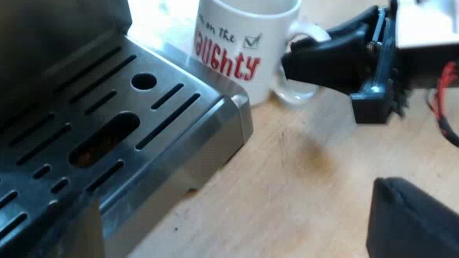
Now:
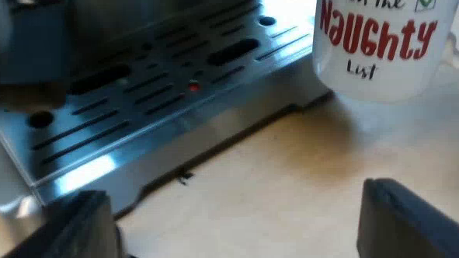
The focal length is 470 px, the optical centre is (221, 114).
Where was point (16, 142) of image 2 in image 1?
out of view
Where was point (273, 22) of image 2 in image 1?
[153, 82]
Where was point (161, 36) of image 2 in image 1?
[2, 127]
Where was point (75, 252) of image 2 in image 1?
on the gripper
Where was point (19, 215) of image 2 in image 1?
out of view
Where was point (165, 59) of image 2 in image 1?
[11, 168]
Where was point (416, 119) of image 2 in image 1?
[328, 172]
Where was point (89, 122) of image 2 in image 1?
out of view
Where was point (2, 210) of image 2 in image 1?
out of view
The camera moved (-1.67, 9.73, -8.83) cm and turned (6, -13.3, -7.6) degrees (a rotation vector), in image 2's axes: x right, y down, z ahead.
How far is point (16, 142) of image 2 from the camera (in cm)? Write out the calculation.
Same point in image 1: out of view, so can't triangulate
Depth ≈ 31.9 cm
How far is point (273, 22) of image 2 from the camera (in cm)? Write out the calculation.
Same point in image 1: (153, 82)
Lens distortion: small
Without the rotation = (153, 82) rotated by (-6, 13.3, 7.6) degrees = (264, 130)
Disparity in y = 130 - 22 = 108 px
Pixels from centre = 130 - 114 = 16 px
Depth = (focal length · move down - pixels from centre · move ahead) / disparity = (470 · 9.73 - 16 · (-8.83)) / 108 = (4573.1 - (-141.28)) / 108 = 4714.38 / 108 = 43.7 cm
